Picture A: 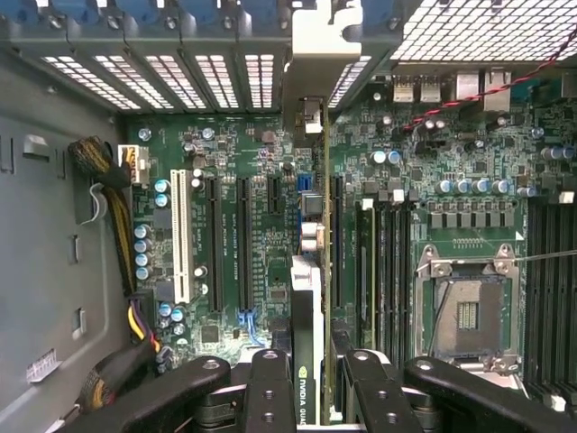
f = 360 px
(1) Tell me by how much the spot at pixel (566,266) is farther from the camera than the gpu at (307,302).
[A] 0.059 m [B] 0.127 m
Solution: B
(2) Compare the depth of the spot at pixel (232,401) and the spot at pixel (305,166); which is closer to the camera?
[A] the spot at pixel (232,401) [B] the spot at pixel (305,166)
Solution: A
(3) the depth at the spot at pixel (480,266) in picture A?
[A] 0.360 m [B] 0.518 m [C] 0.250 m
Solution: C
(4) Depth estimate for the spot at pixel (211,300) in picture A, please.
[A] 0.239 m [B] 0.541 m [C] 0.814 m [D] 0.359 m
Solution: A
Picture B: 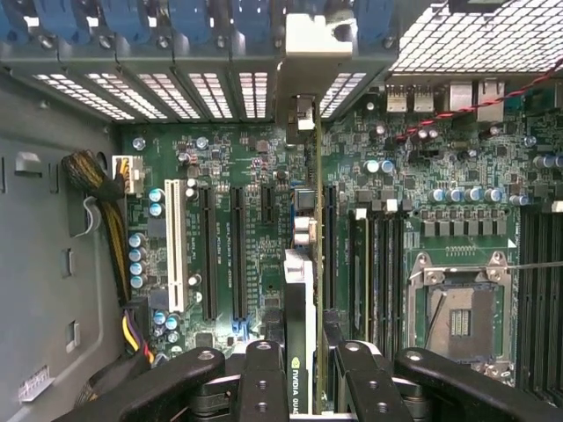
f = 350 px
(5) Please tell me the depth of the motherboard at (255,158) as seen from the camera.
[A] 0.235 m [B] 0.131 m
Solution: A
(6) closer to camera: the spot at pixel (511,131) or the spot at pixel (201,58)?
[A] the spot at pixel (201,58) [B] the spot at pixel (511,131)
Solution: A
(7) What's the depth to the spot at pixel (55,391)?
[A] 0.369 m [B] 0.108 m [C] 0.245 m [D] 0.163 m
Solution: D
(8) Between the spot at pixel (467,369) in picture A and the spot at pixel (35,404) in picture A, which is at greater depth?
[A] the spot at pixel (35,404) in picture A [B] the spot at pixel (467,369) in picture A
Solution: B
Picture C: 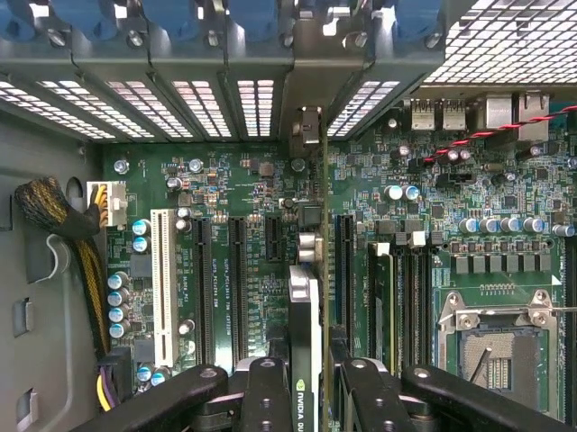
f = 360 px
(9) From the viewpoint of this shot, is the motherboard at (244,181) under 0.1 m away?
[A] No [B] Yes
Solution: A
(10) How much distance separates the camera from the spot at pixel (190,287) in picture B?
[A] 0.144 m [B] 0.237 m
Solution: B
